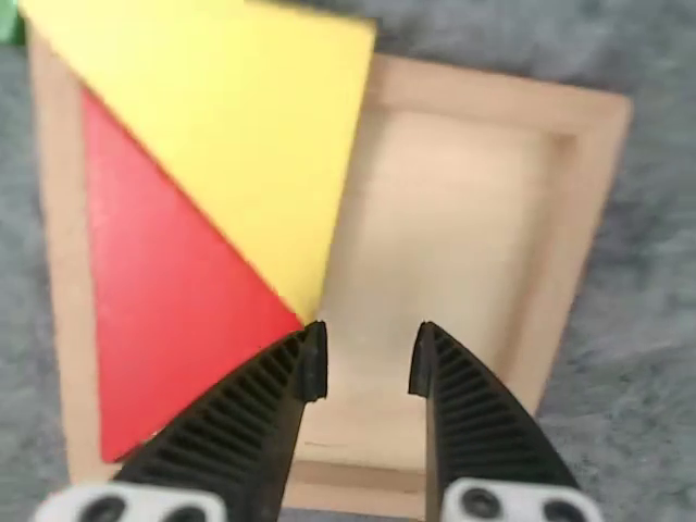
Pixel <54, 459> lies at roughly 14.6 centimetres from the camera.
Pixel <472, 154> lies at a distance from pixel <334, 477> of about 10.1 centimetres.
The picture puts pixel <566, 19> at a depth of 10.6 centimetres.
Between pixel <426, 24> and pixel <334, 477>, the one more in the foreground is pixel <426, 24>.
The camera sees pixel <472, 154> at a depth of 11.3 centimetres.
